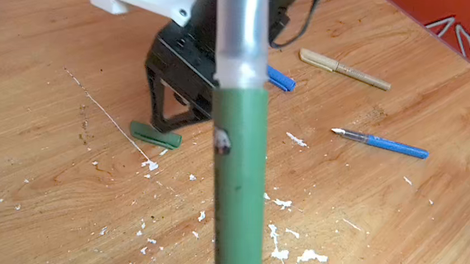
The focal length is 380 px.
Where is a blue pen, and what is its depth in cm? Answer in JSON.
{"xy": [360, 137], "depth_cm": 47.1}
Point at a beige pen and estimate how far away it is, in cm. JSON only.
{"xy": [308, 56], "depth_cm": 54.5}
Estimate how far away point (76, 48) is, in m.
0.484
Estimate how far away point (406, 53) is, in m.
0.607
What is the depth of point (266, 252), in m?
0.366
